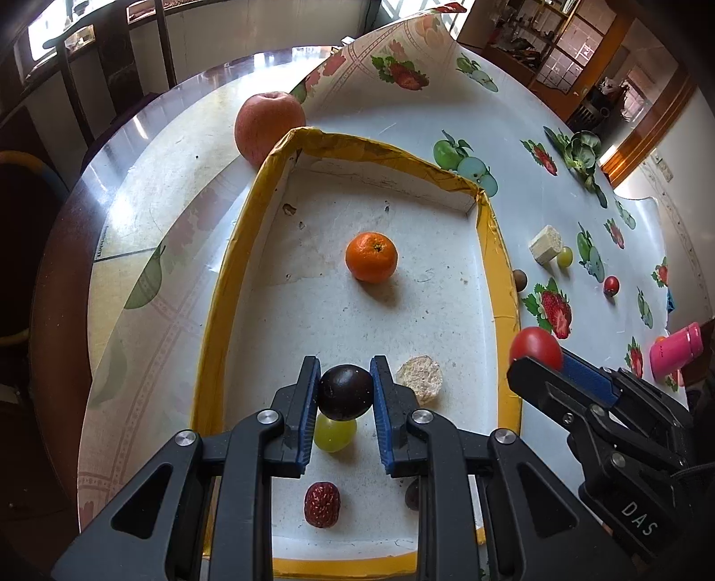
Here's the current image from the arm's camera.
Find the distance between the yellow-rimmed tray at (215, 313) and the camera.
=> Its depth is about 12.2 cm.
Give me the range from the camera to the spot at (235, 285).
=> 14.6 cm or so.
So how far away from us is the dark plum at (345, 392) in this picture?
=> Estimated at 10.3 cm.
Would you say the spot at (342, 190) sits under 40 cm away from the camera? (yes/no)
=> yes
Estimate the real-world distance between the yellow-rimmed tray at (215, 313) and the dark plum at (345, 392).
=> Somewhere around 7.2 cm.
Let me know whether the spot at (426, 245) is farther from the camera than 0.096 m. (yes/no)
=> yes
